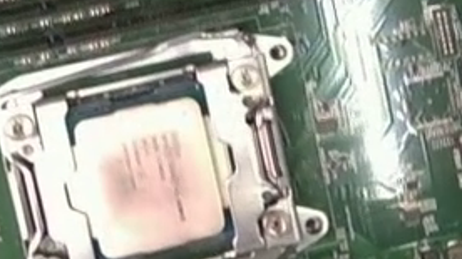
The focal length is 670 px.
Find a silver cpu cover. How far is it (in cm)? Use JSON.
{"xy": [144, 154], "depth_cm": 19.7}
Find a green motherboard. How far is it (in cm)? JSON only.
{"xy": [424, 107], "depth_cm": 21.2}
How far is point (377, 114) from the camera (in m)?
0.211
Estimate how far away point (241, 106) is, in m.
0.202
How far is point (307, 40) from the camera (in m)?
0.208
